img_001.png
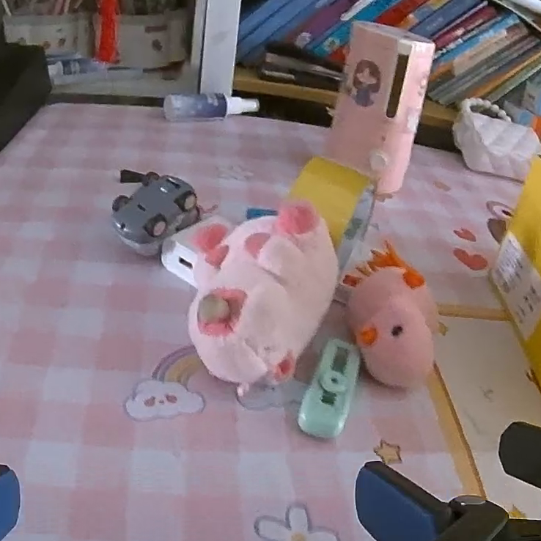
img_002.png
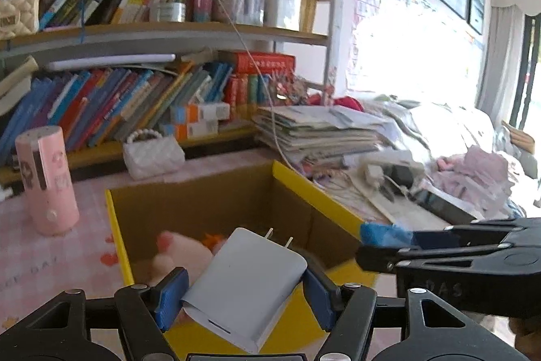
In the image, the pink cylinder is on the left.
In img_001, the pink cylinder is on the right.
